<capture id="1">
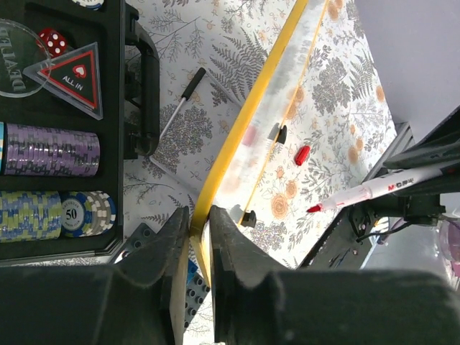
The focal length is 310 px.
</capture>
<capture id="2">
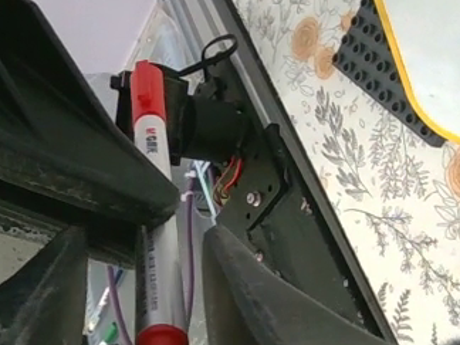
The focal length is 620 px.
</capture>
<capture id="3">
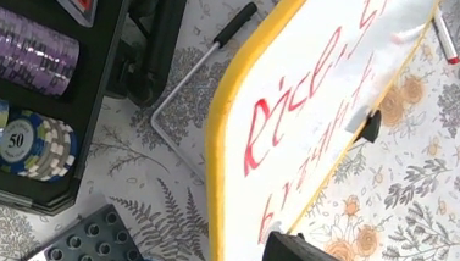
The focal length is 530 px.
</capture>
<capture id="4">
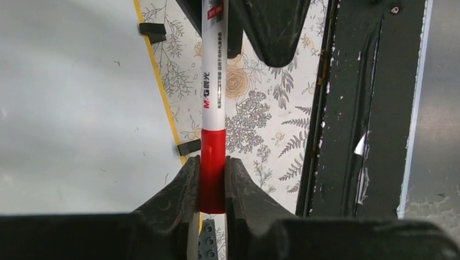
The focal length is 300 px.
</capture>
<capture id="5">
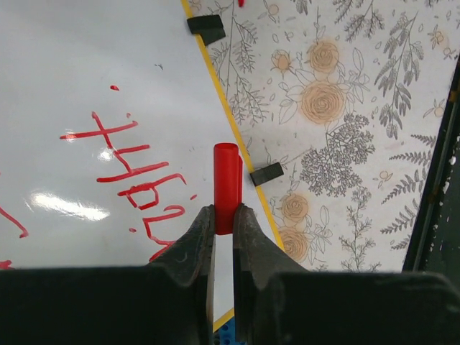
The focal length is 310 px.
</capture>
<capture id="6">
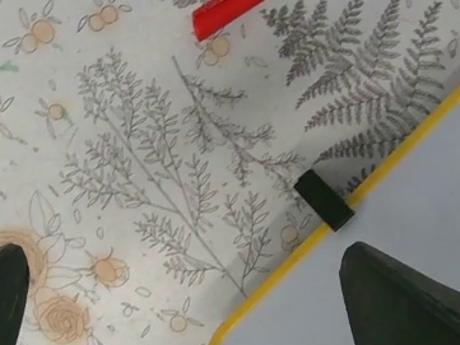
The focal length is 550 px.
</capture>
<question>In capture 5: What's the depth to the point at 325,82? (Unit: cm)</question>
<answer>Around 29.0 centimetres.</answer>
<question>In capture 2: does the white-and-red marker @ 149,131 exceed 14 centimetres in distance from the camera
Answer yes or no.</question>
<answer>yes</answer>
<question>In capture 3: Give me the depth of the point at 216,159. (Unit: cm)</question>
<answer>It's roughly 19.4 centimetres from the lens.</answer>
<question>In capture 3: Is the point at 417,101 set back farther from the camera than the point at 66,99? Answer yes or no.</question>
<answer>yes</answer>
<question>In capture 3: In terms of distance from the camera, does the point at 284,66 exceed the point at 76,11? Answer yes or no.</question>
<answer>no</answer>
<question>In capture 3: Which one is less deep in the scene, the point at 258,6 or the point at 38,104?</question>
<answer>It's the point at 38,104.</answer>
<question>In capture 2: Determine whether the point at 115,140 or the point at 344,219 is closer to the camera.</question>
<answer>It looks like the point at 115,140 is nearer.</answer>
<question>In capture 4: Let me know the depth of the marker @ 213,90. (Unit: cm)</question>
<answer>12.1 centimetres from the camera.</answer>
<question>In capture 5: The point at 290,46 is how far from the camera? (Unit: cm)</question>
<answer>The point at 290,46 sits about 29.1 centimetres away.</answer>
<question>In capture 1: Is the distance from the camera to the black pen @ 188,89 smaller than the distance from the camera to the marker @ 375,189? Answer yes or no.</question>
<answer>no</answer>
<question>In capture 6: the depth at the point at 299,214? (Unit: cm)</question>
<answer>Depth: 29.6 centimetres.</answer>
